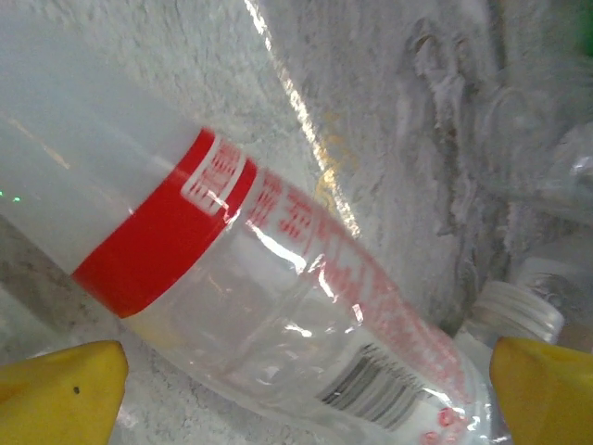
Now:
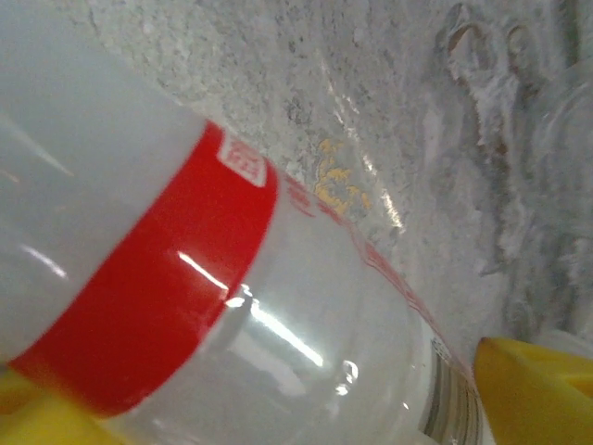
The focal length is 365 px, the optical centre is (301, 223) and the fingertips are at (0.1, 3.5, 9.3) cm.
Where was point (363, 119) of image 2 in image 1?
[354, 98]
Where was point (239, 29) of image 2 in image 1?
[272, 22]
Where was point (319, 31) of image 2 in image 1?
[326, 30]
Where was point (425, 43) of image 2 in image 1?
[398, 45]
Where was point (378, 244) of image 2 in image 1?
[362, 199]
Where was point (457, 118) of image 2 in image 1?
[420, 104]
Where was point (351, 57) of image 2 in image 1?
[347, 50]
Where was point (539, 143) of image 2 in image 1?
[480, 130]
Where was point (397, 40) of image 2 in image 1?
[379, 41]
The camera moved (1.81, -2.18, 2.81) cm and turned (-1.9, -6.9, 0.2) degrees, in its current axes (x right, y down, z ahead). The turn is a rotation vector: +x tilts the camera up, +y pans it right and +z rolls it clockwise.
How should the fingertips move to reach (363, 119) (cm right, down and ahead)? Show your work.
Same point in image 1: (354, 98)
Lens distortion: small
With the camera's turn undone = (354, 98) rotated by (1.9, 6.9, -0.2) degrees = (400, 81)
Parallax in y = 81 - 119 = -38 px
Pixels from centre = 81 - 223 = -142 px
Depth = (focal length * move down - pixels from centre * move ahead) / parallax = (365 * (-2.18) - (-142) * 2.81) / (-38) = (-795.7 - (-399.02)) / (-38) = -396.68 / (-38) = 10.4 cm
Right of the camera = (x - centre x) * depth / focal length = (363 - 301) * 10.4 / 365 = 1.8 cm
Down from the camera = (y - centre y) * depth / focal length = (119 - 223) * 10.4 / 365 = -3.0 cm
Offset = (right, down, depth) - fingertips = (1.8, -3.0, 10.4) - (0.1, 3.5, 9.3) = (1.7, -6.5, 1.1) cm
If I closed now, would that point be between the fingertips? no
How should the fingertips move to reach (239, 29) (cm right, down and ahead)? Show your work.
Same point in image 1: (272, 22)
Lens distortion: small
With the camera's turn undone = (272, 22) rotated by (1.9, 6.9, -0.2) degrees = (315, 6)
Parallax in x = 315 - 239 = 76 px
Pixels from centre = 315 - 301 = 14 px
Depth = (focal length * move right - pixels from centre * move ahead) / parallax = (365 * 1.81 - 14 * 2.81) / 76 = (660.65 - 39.34) / 76 = 621.31 / 76 = 8.2 cm
Right of the camera = (x - centre x) * depth / focal length = (239 - 301) * 8.2 / 365 = -1.4 cm
Down from the camera = (y - centre y) * depth / focal length = (29 - 223) * 8.2 / 365 = -4.4 cm
Offset = (right, down, depth) - fingertips = (-1.4, -4.4, 8.2) - (0.1, 3.5, 9.3) = (-1.5, -7.9, -1.1) cm
If I closed now, would that point be between the fingertips? no
